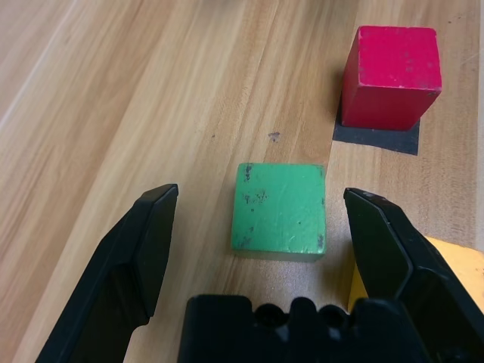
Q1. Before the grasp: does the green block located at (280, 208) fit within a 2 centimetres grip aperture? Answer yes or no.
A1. No

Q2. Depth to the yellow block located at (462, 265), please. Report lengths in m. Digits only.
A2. 0.11

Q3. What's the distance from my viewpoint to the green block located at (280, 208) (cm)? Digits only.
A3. 13

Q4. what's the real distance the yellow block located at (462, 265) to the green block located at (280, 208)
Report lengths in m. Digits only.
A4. 0.07

